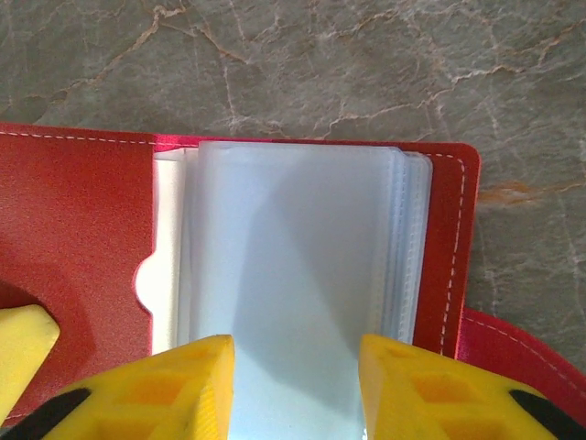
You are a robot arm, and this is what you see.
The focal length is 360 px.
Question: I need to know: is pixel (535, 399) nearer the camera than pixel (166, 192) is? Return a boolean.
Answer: True

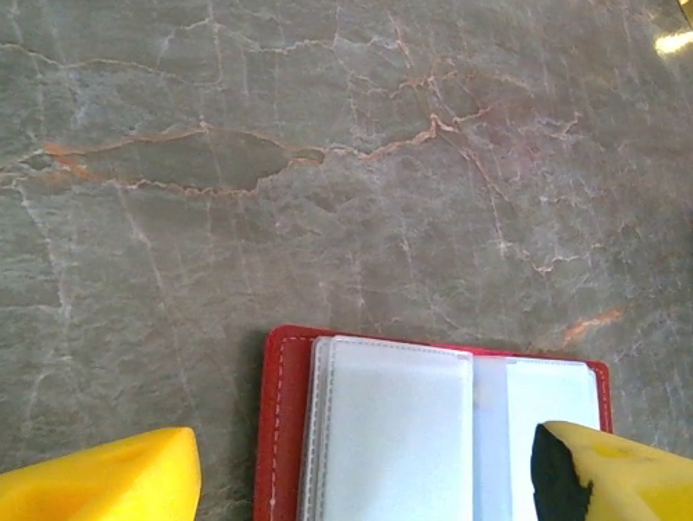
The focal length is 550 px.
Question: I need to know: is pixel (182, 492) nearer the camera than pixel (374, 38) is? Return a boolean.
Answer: True

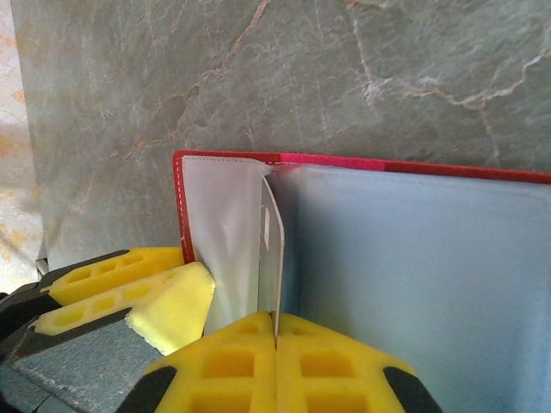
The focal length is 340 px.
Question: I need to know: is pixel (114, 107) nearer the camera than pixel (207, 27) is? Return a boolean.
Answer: False

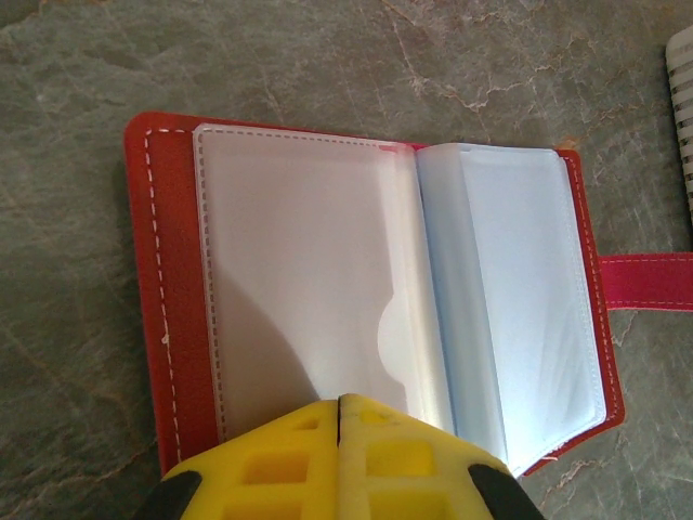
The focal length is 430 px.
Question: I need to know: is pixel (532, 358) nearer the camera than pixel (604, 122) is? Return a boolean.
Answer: True

